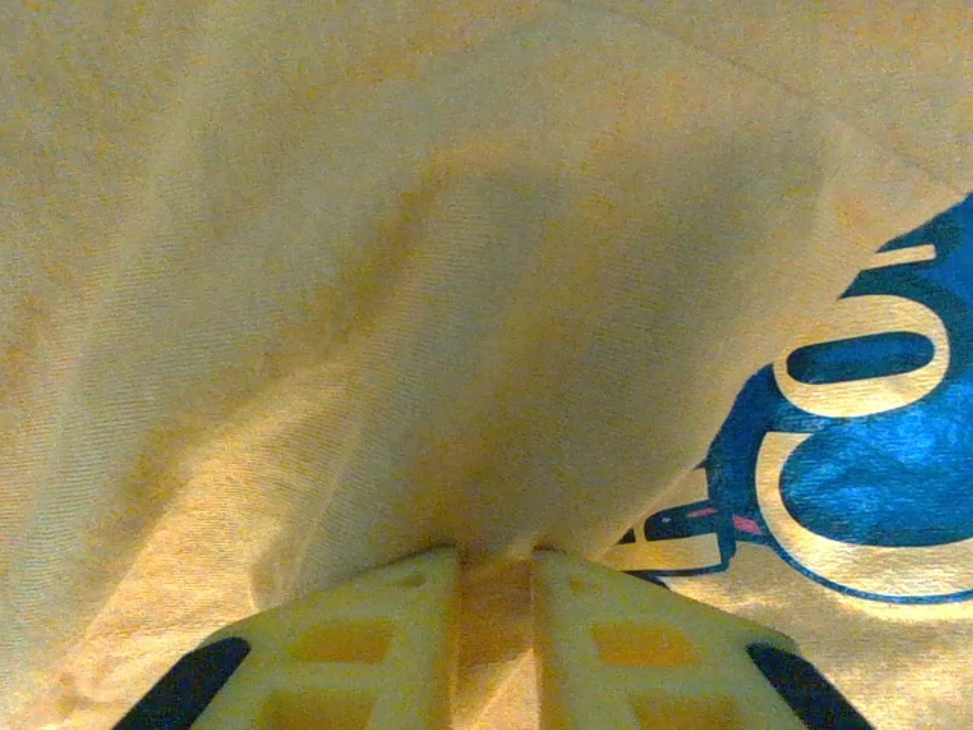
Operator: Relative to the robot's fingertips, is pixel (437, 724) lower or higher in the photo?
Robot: In the photo, pixel (437, 724) appears lower than the robot's fingertips.
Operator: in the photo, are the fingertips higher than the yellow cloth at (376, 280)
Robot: No.
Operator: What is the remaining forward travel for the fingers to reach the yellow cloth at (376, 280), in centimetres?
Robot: The axial distance from the jaws to the yellow cloth at (376, 280) is 2.1 centimeters.
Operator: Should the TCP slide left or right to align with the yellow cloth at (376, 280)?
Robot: From the hand's current position, the yellow cloth at (376, 280) is to the left.
